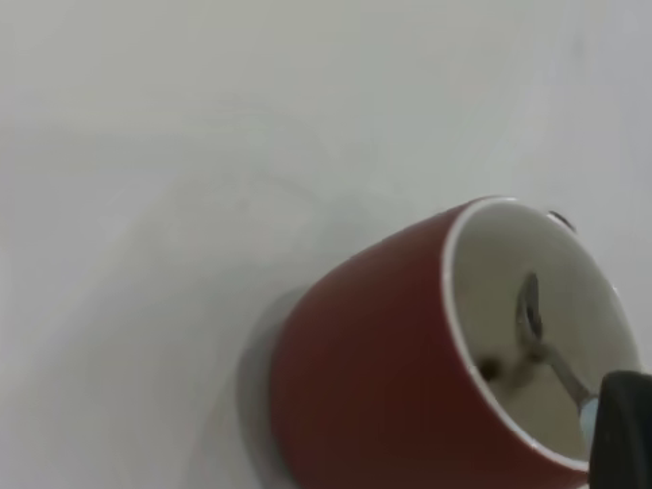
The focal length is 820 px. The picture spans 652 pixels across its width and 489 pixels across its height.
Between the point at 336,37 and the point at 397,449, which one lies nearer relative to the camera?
the point at 397,449

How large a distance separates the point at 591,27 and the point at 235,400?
0.385m

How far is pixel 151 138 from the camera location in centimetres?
28.4

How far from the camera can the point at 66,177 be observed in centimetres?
25.9

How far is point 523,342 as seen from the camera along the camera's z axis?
0.268m

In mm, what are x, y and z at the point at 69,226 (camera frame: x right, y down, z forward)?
(-76, -5, 252)

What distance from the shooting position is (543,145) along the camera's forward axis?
1.413 ft

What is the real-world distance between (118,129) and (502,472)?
0.164 m

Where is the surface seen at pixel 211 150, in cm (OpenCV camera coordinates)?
(-4.1, -3.3, 29.6)

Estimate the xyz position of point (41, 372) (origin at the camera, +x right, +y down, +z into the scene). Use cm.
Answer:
(-7.7, 3.5, 22.9)

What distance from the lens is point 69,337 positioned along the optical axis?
0.780ft

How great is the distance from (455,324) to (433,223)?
38 millimetres

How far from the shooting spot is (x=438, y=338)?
20.1 centimetres

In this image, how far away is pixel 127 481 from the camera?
23.0cm

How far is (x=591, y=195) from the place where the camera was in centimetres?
43.9

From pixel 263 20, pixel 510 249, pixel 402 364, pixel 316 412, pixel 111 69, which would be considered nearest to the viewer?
pixel 402 364

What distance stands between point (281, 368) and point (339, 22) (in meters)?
0.184

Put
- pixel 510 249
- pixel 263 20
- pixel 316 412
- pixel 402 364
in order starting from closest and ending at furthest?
pixel 402 364 → pixel 316 412 → pixel 510 249 → pixel 263 20

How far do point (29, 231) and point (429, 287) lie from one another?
0.118 meters

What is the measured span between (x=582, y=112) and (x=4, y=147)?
0.331 metres

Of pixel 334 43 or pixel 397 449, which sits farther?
pixel 334 43

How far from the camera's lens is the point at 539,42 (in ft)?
1.564

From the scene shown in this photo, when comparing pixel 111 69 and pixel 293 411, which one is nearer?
pixel 293 411
